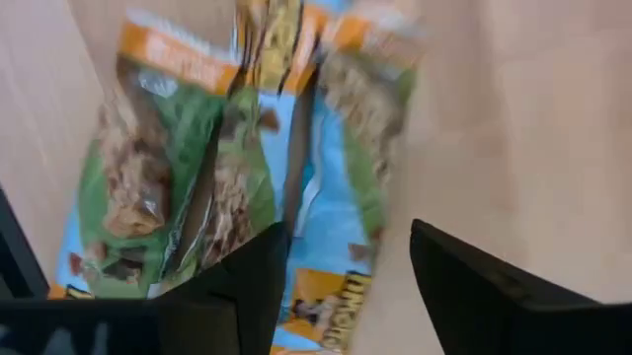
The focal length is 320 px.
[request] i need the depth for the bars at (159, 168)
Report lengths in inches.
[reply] 4.0 in
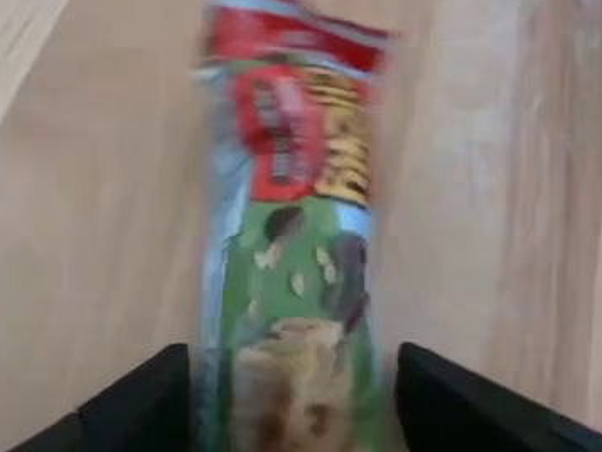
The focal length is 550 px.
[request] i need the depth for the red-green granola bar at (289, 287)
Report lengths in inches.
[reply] 3.6 in
